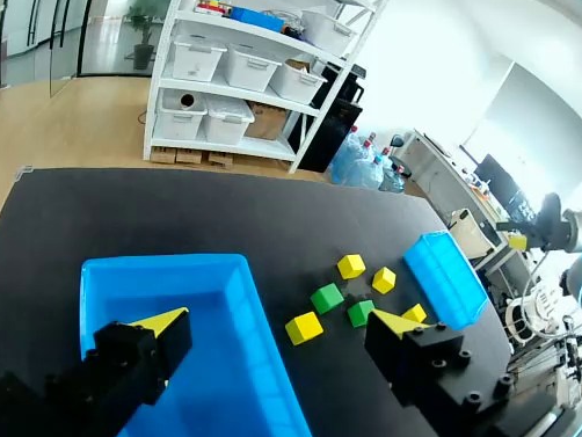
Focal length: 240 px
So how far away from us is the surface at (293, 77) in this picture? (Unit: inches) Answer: 52.2 in.
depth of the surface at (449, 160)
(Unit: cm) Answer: 225.5 cm.
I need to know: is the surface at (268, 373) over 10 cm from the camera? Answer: Yes.
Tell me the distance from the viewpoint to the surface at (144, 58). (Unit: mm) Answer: 1919 mm.
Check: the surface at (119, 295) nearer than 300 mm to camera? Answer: Yes.
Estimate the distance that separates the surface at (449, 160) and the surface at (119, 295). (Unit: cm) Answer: 292.3 cm.
